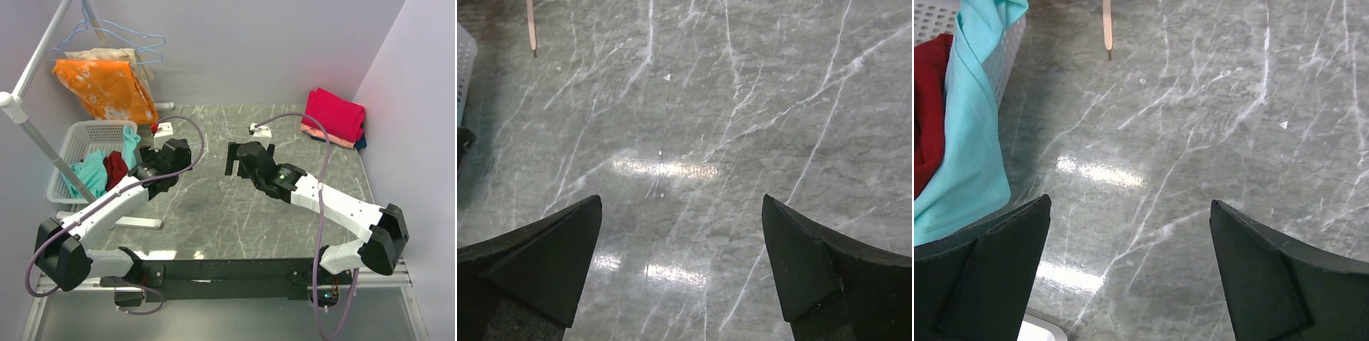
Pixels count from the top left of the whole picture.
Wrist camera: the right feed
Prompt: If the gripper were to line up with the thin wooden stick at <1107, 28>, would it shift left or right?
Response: Left.

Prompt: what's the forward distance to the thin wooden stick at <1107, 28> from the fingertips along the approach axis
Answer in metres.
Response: 0.280m.

